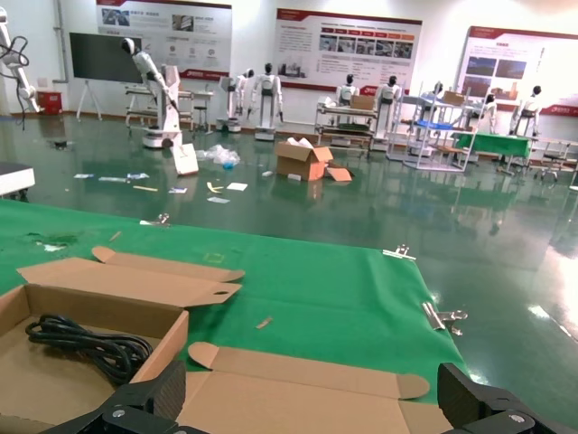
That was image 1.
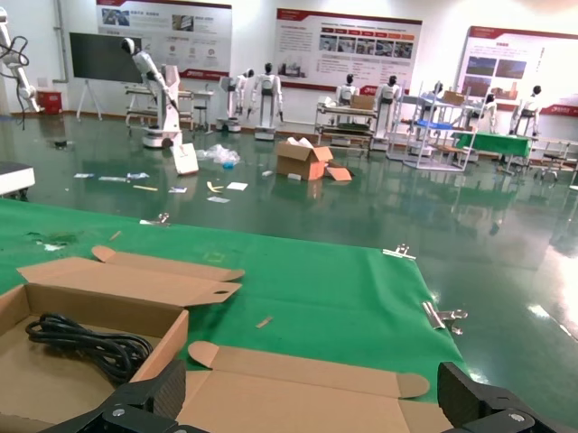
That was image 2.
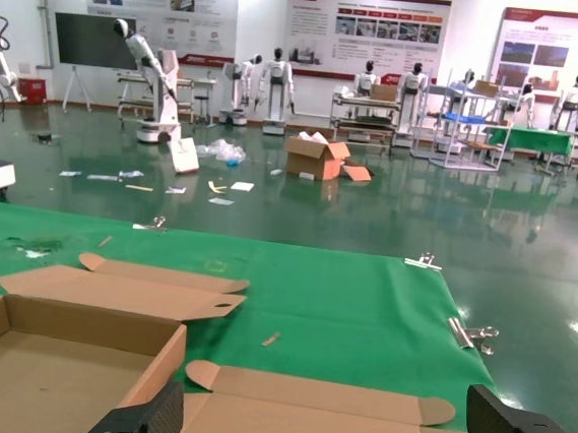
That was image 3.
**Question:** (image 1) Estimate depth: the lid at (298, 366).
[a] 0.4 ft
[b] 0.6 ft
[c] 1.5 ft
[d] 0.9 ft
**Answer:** [c]

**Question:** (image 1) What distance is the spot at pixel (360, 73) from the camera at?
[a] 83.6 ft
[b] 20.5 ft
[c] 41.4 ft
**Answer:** [b]

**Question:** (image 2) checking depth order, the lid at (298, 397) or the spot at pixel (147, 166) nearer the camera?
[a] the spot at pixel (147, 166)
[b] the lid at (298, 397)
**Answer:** [b]

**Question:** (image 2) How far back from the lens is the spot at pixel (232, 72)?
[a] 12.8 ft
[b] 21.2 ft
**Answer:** [b]

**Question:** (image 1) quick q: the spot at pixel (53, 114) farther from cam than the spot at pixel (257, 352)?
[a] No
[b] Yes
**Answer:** [b]

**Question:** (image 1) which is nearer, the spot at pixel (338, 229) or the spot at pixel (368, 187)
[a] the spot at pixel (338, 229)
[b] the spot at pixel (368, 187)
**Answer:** [a]

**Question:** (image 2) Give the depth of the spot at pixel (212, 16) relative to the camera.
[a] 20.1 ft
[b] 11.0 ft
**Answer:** [a]

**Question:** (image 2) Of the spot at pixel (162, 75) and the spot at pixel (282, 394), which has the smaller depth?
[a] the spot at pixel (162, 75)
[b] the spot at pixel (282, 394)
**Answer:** [b]

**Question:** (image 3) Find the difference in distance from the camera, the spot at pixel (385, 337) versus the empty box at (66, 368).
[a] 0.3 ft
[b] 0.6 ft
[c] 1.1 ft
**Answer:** [a]

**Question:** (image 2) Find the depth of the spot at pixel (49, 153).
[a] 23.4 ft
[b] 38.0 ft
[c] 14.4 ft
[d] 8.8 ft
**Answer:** [c]

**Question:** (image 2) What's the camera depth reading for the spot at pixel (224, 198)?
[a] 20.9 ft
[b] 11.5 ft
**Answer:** [b]

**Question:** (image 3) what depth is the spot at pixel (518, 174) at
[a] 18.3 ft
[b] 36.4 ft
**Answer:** [a]

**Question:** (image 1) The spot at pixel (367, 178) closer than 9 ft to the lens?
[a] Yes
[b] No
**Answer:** [b]

